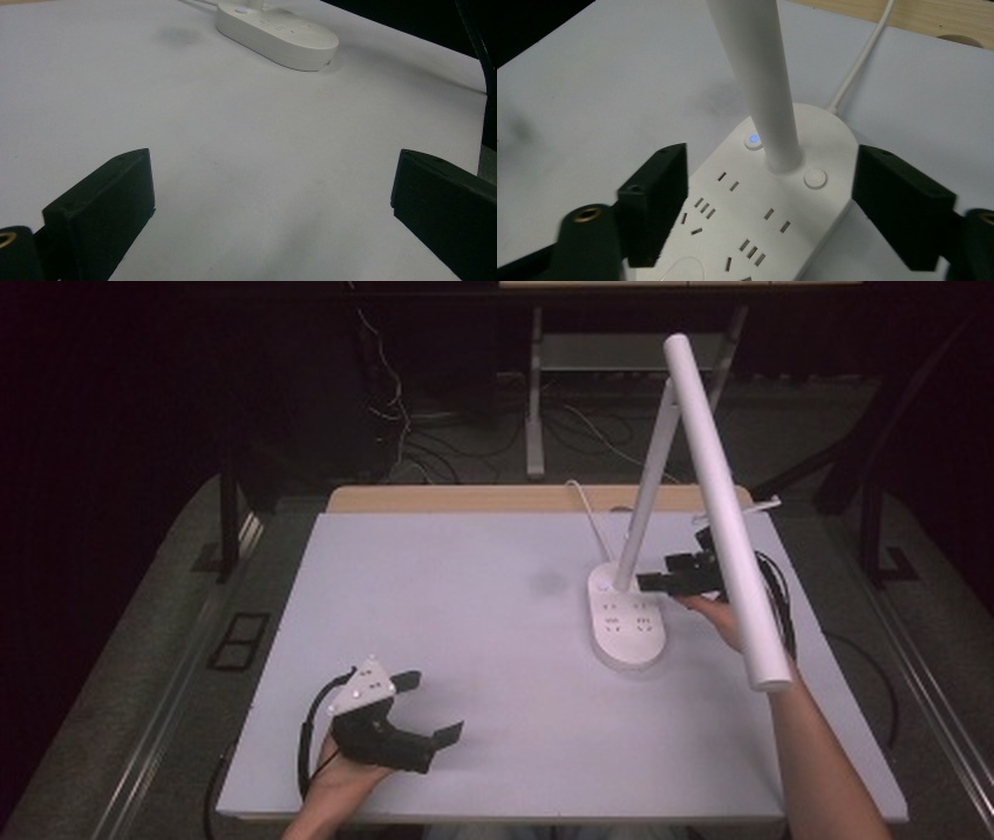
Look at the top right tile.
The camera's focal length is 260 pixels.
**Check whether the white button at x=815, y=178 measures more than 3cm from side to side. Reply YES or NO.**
NO.

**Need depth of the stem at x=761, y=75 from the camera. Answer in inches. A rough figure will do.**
4in.

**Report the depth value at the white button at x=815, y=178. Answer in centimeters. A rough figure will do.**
16cm.

